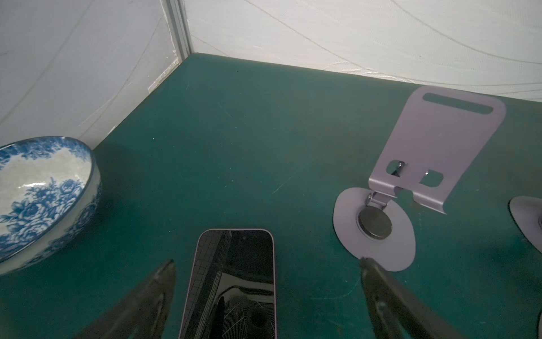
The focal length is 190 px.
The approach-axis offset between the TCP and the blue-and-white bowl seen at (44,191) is 10.1 centimetres.
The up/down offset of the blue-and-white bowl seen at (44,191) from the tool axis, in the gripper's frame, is 2.5 centimetres down.
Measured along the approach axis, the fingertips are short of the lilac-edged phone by 3.8 centimetres.
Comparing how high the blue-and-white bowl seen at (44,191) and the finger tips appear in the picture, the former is higher.
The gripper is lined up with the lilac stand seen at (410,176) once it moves 11.8 centimetres to the right and 0.8 centimetres up.
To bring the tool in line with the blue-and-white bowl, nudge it left.
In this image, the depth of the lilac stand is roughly 15.8 centimetres.
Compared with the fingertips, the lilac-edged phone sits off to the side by 2.8 centimetres to the left.
